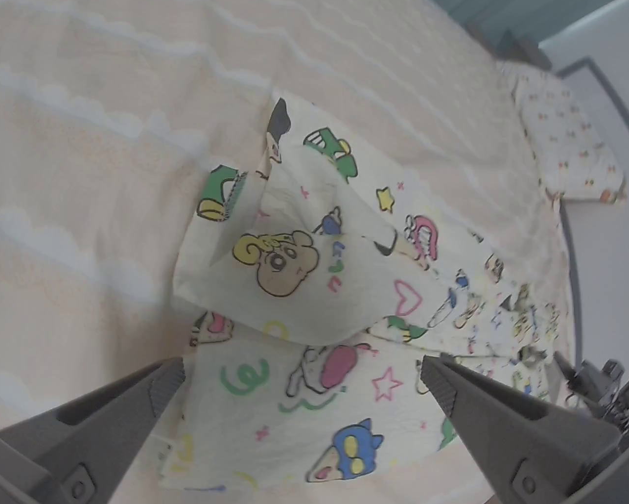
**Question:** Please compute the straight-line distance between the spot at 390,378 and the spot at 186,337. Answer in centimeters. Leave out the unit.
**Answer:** 12.9

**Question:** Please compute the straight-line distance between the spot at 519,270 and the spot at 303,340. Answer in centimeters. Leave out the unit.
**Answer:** 40.1

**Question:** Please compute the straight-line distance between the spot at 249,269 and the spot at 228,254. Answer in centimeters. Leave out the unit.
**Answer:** 1.4

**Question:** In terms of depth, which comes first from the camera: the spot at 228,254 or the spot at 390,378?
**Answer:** spot at 228,254

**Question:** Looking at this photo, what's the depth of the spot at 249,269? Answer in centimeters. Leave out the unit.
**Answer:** 13.0

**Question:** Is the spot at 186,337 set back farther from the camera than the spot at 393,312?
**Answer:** no

